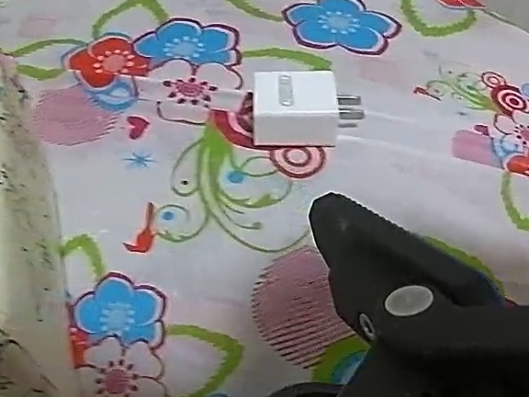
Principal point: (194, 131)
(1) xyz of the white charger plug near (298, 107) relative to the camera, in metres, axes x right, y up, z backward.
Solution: (0.049, 0.027, -0.293)
